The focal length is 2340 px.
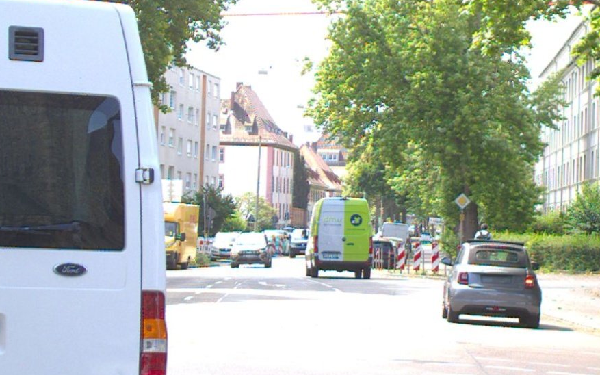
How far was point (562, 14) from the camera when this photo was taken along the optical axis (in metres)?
56.7

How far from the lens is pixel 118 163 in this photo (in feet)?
32.7

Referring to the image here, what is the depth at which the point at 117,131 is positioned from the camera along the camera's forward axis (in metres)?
10.2

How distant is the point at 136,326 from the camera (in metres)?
9.30

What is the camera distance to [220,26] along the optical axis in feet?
240

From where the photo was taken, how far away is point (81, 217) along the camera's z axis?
11857 mm

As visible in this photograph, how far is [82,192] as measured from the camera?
11.7m

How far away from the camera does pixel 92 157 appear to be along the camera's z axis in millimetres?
9642

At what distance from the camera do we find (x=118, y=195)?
32.4 ft
